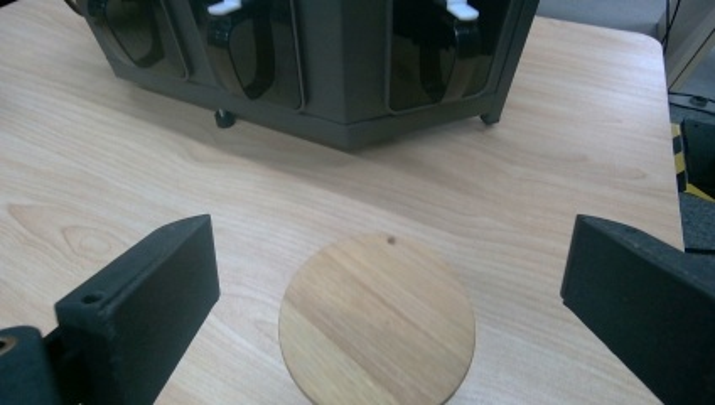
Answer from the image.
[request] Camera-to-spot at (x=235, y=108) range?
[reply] roughly 29.5 cm
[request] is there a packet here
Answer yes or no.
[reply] no
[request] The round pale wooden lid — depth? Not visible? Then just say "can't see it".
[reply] roughly 12.0 cm
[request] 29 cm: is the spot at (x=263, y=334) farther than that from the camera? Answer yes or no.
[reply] no
